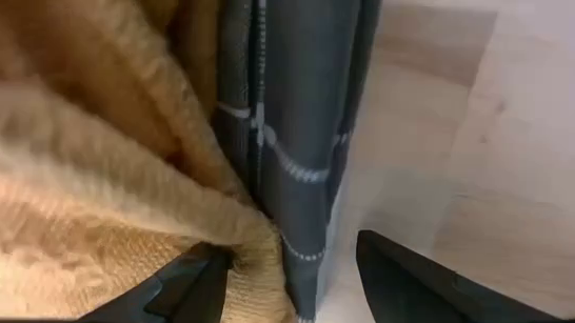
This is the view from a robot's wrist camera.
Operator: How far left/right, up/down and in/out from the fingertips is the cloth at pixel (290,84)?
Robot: 0.2 in left; 2.0 in up; 0.2 in back
